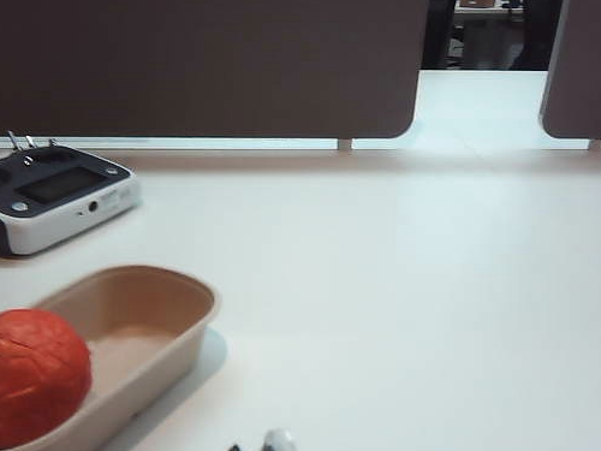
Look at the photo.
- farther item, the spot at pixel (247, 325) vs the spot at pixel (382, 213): The spot at pixel (382, 213)
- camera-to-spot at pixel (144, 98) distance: 31.1 in
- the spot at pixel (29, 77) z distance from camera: 30.3 in
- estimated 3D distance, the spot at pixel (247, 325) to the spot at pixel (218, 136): 18.0 in
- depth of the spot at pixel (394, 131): 32.9 in
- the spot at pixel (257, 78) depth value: 30.8 in
